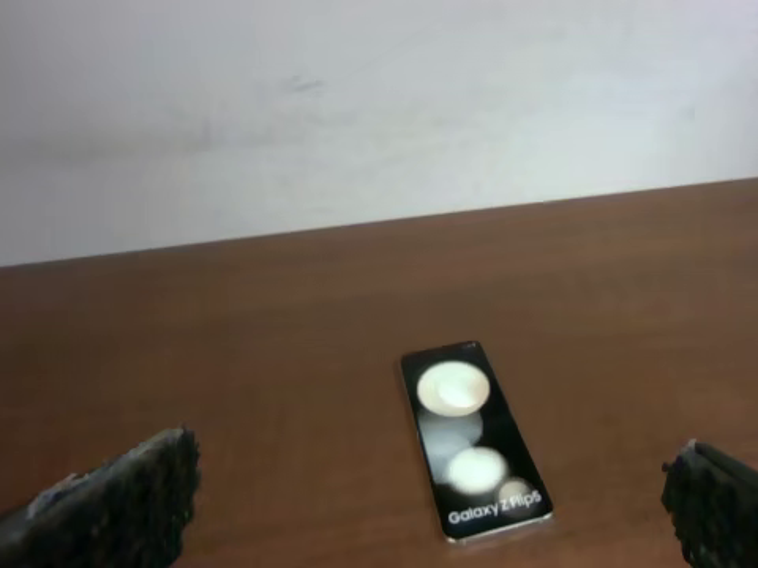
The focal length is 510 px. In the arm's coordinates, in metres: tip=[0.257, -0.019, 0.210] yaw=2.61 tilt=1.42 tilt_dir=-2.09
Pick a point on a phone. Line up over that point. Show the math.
Phone: pixel (490, 489)
Going straight down, the gripper lands: below the picture
Offset right in the picture ~ 0.015 m
Offset up in the picture ~ 0.135 m
Picture right, in the arm's axes = (cos(yaw), sin(yaw)) = (cos(2.61), sin(2.61)) = (-0.862, 0.507)
Picture up, in the arm's axes = (-sin(yaw), cos(yaw)) = (-0.507, -0.862)
Move = offset right * picture right + offset up * picture up = 0.015 * (-0.862, 0.507) + 0.135 * (-0.507, -0.862) = (-0.081, -0.109) m
New position = tip + move = (0.257, -0.019) + (-0.081, -0.109) = (0.176, -0.128) m
Length of the move = sqrt((-0.081)**2 + (-0.109)**2) = 0.136 m
Lined up to begin with (within 0.02 m)? 0.136 >= 0.02, so no
